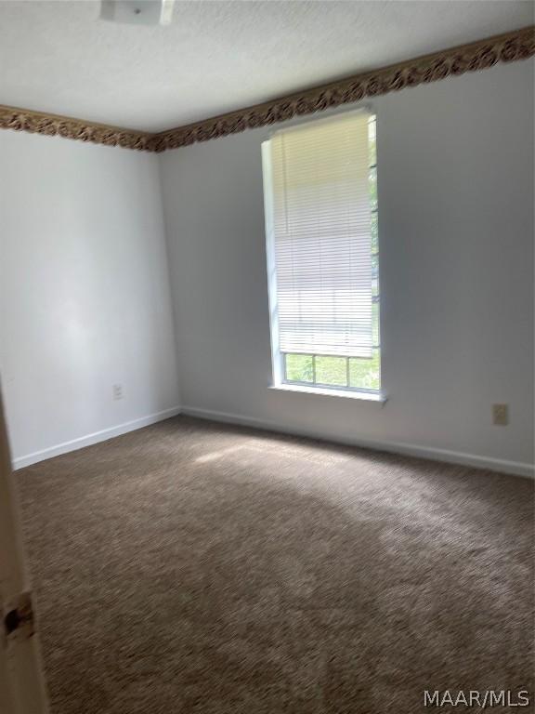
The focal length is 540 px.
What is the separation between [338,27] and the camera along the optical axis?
8.27 ft

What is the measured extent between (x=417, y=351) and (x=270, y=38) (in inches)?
73.9

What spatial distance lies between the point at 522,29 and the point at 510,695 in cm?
289

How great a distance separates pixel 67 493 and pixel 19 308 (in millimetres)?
1267

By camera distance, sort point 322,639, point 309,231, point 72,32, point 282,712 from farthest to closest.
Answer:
point 309,231 → point 72,32 → point 322,639 → point 282,712

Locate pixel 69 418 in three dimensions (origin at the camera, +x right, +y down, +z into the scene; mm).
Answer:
(-1432, 446, 3910)

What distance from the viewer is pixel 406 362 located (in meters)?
3.35

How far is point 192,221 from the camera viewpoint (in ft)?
14.0

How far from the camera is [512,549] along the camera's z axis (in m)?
2.30

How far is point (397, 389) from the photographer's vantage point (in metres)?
3.42

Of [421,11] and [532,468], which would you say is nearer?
[421,11]

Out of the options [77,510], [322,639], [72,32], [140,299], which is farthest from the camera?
[140,299]

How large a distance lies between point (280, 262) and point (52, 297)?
1600mm

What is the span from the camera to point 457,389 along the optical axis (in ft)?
10.4

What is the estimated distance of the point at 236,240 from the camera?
4.03 metres

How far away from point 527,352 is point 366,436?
1.16m

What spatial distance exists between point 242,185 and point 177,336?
140cm

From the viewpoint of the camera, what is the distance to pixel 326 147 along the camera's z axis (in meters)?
3.46

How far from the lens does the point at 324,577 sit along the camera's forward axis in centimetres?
219

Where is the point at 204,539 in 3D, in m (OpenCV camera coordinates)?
(-0.29, 0.86, 2.54)

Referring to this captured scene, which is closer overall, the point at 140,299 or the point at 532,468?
the point at 532,468

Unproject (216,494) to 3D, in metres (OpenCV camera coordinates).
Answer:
(-0.28, 0.76, 3.02)
